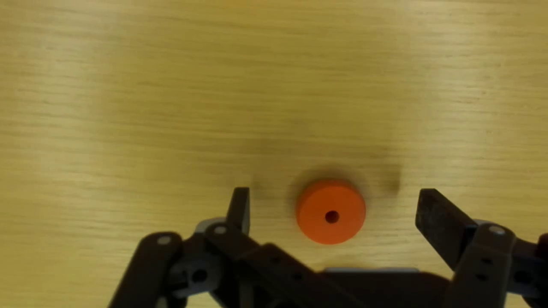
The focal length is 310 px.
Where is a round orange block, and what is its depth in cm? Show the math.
Position in the image: (330, 203)
Edge pixels: (296, 211), (365, 211)
Apparent size = 365 − 296 = 69 px
True size ≈ 3.6 cm
Distance = focal length × true size ÷ apparent size = 310 × 3.6 ÷ 69 = 16.2 cm
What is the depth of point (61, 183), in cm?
16.3
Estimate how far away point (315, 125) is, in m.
0.16
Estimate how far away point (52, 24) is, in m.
0.14
